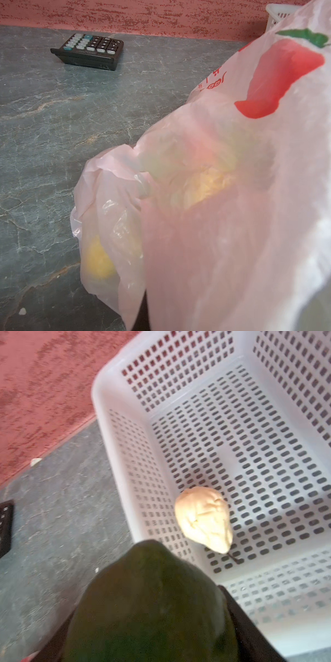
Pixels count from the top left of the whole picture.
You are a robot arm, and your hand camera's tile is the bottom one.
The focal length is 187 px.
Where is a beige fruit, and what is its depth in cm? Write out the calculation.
Location: (204, 519)
Endpoints: (178, 525), (229, 517)
Size in the image = sqrt((229 - 178)^2 + (525 - 517)^2) = 52 px
Actual size ≈ 6.0 cm
Depth = focal length * actual size / size in the image = 187 * 6.0 / 52 = 21.6 cm
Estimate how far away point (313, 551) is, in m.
0.211
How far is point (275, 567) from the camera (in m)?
0.220
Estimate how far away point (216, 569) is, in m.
0.254
